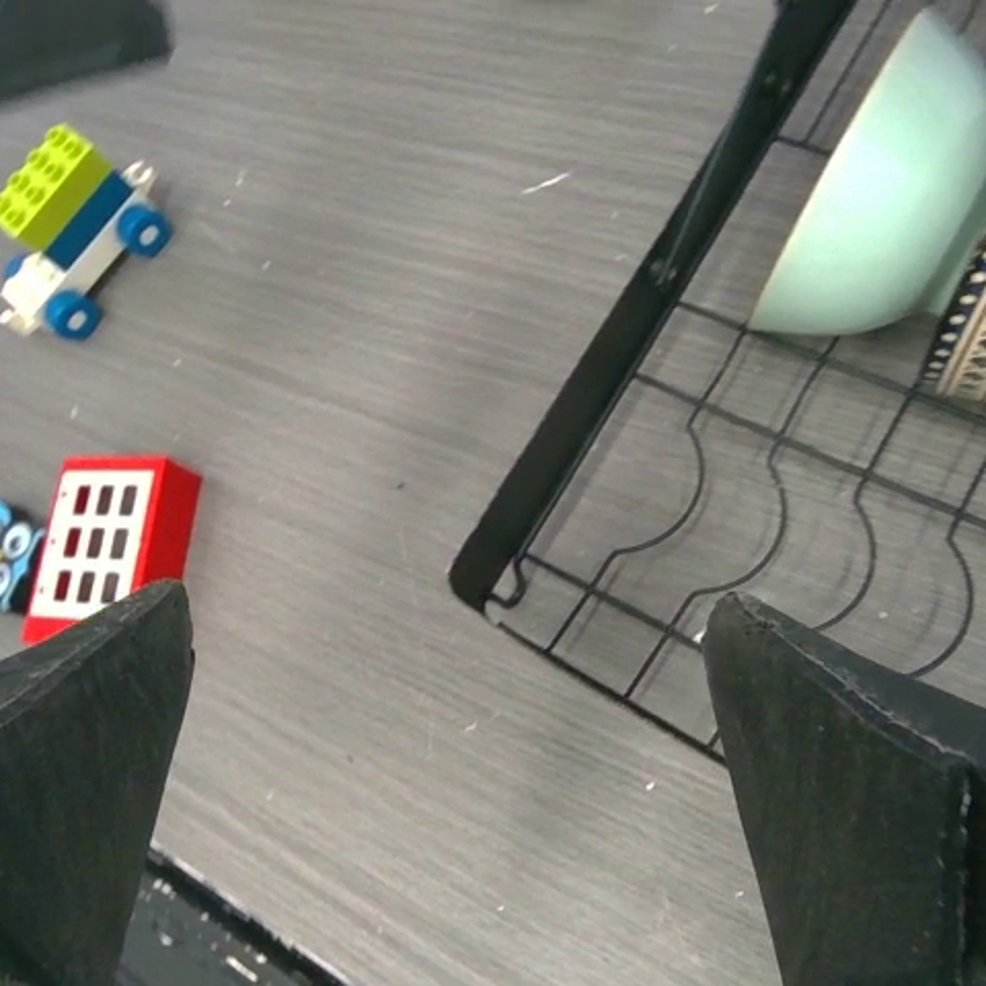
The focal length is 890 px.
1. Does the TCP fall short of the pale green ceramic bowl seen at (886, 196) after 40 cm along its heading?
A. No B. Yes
A
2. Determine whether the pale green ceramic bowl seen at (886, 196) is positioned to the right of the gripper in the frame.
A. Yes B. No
A
